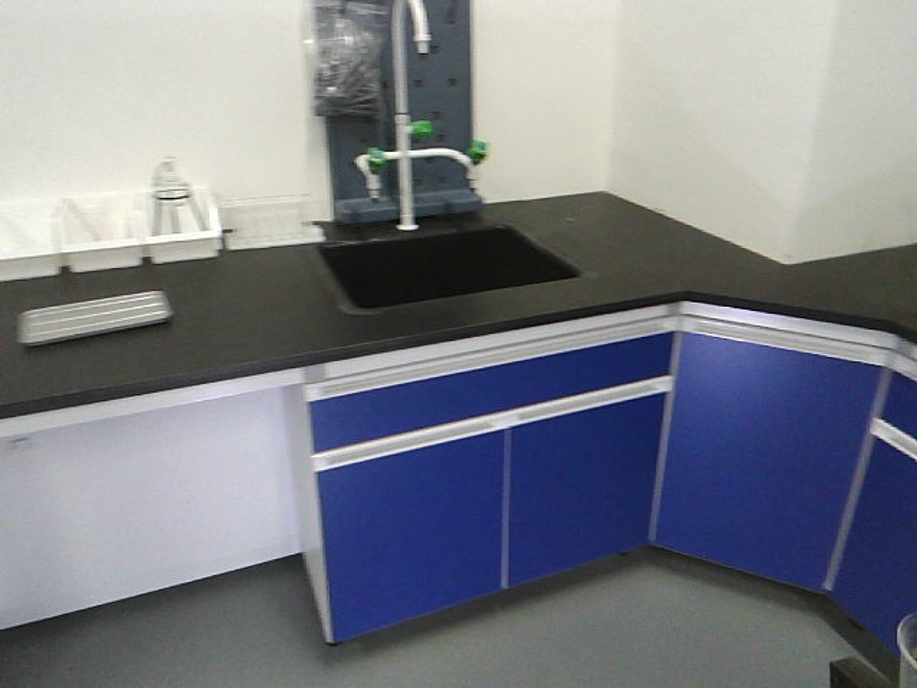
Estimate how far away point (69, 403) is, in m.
1.074
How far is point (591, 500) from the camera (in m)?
1.616
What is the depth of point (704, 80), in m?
1.651
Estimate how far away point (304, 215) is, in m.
1.815
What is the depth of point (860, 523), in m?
1.430
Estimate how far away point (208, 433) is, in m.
1.578
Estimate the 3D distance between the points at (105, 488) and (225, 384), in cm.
59.2
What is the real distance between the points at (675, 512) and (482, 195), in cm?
97.6
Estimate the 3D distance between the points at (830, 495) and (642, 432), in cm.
40.6
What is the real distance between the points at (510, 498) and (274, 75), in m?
1.132
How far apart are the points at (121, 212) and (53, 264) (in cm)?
24.2
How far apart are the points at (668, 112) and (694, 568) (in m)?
1.160
